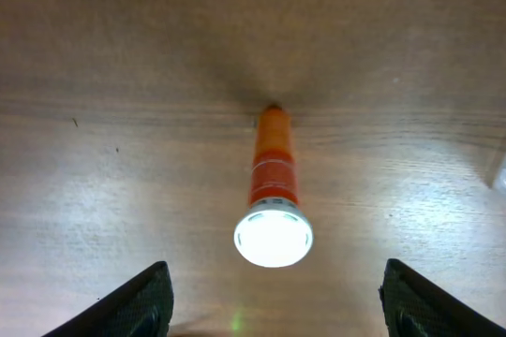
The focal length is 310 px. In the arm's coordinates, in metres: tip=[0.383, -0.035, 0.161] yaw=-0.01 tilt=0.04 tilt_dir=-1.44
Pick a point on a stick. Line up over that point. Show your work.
Stick: at (273, 202)
Spot straight below the gripper: (278, 183)
Offset right in the picture ~ -0.002 m
Offset up in the picture ~ -0.004 m
Picture right, in the arm's axes = (cos(yaw), sin(yaw)) = (cos(-0.01), sin(-0.01)) = (1.000, -0.010)
Picture up, in the arm's axes = (-sin(yaw), cos(yaw)) = (0.010, 1.000)
Move = offset right * picture right + offset up * picture up = -0.002 * (1.000, -0.010) + (-0.004) * (0.010, 1.000) = (-0.002, -0.004) m
Target = tip + move = (0.383, -0.035) + (-0.002, -0.004) = (0.381, -0.039) m
Distance to move = sqrt((-0.002)**2 + (-0.004)**2) = 0.004 m
Lined up to begin with (within 0.02 m)? 0.004 < 0.02, so yes
